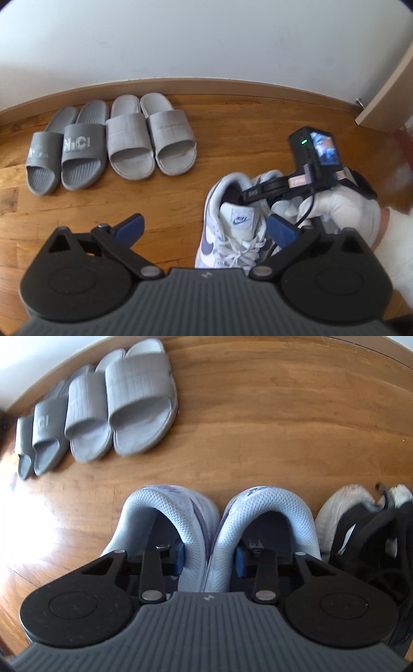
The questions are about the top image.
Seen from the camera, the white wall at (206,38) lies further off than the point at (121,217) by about 8 cm.
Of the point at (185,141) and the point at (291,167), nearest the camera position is the point at (185,141).
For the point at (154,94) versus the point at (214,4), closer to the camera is the point at (214,4).
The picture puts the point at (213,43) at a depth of 41 cm.
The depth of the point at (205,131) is 47 cm.
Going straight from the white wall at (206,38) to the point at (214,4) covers 10 cm.
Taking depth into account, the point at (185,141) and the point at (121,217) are 20 cm apart.
